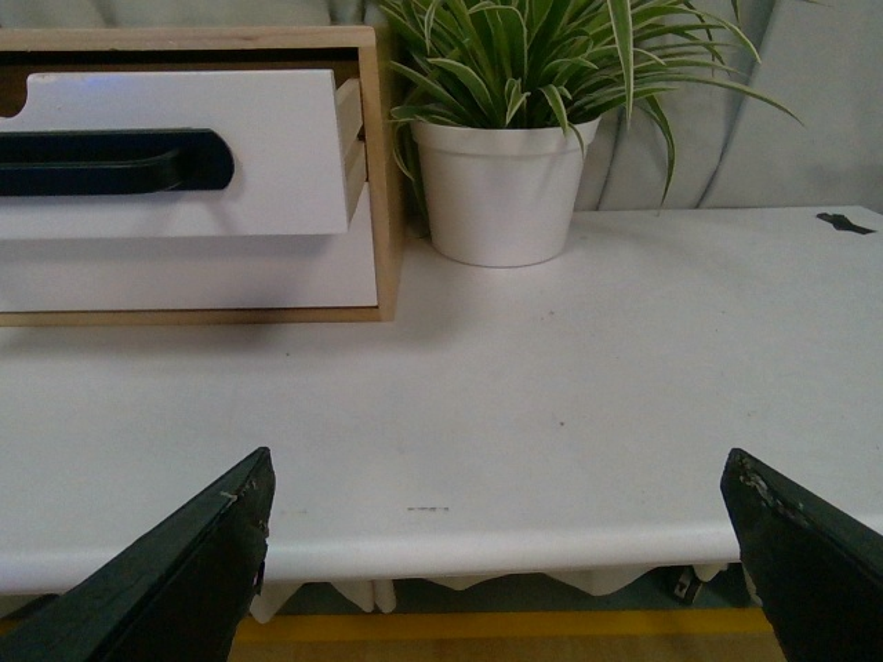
<question>sideways offset the white potted plant located at (504, 186) vs gripper</question>
<answer>right 1.8 inches</answer>
<question>what's the forward distance to the white potted plant located at (504, 186) from the fingertips along the gripper's axis</question>
<answer>~16.1 inches</answer>
